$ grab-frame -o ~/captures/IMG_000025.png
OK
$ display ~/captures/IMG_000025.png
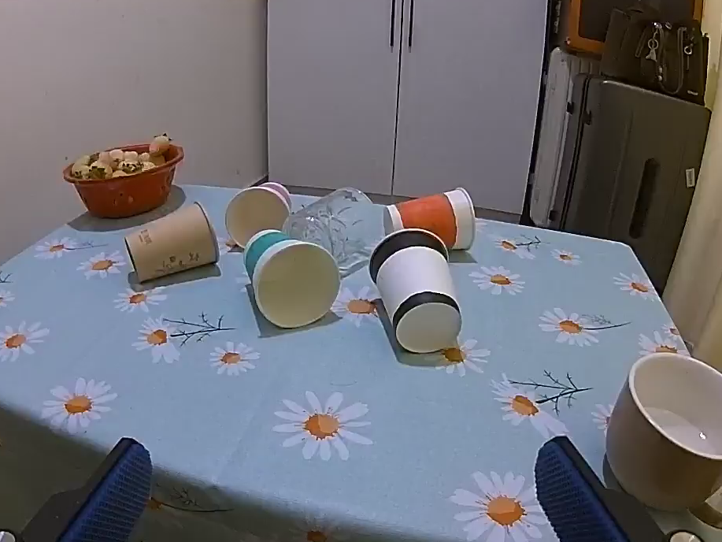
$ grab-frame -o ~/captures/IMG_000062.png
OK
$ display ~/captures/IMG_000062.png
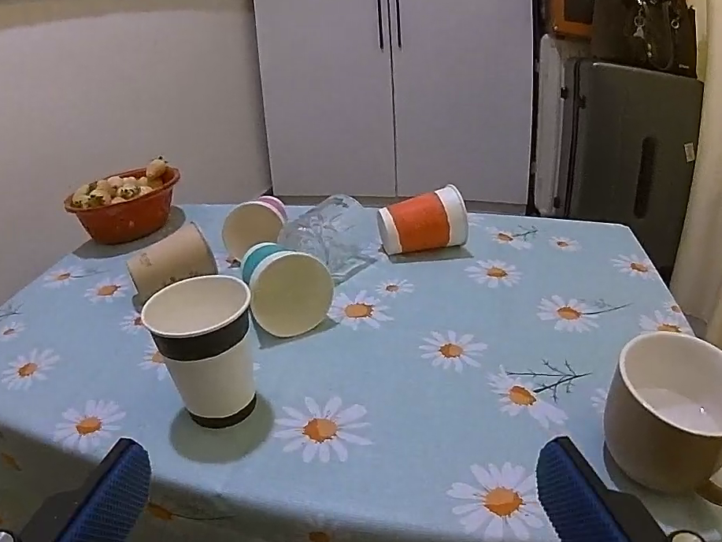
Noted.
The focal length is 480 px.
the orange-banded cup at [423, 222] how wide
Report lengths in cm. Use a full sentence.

To fit around the orange-banded cup at [423, 222], the fingers should spread 6.5 cm.

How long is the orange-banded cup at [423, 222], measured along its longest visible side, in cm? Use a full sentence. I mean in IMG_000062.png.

Lengthwise, the orange-banded cup at [423, 222] comes in at around 10.0 cm.

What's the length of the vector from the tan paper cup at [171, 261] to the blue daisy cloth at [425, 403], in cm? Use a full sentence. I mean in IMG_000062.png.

The vector from the tan paper cup at [171, 261] to the blue daisy cloth at [425, 403] has a length of 29.7 cm.

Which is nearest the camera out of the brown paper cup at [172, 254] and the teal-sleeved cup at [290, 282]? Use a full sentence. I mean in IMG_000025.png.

Comparing the brown paper cup at [172, 254] and the teal-sleeved cup at [290, 282], the smaller distance from the camera belongs to the teal-sleeved cup.

